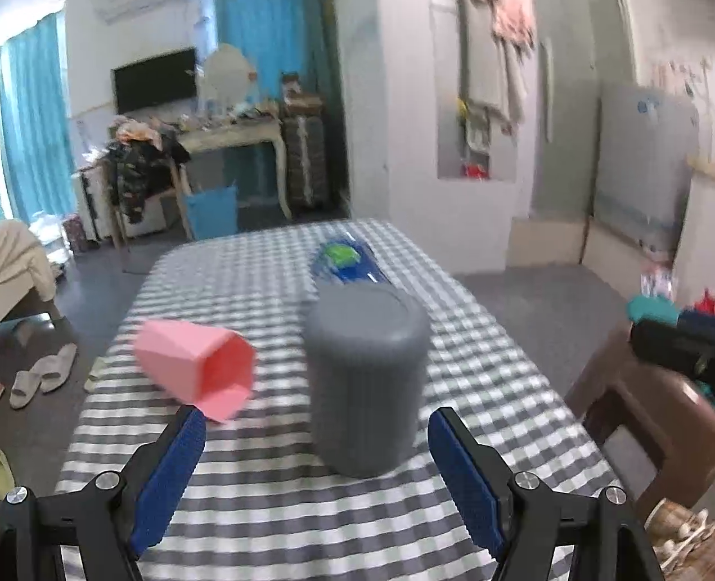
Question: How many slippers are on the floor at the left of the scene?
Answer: There are two slippers on the floor.

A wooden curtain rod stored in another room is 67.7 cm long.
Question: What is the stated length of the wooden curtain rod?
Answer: 67.7 cm

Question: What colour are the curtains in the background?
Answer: The curtains are blue.

Question: Camera distance of the checked table near (273, 525)?
Answer: Approximately 15.8 centimetres.

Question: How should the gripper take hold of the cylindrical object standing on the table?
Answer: It should close its fingers evenly around the sides of the cylinder and lift it straight up.

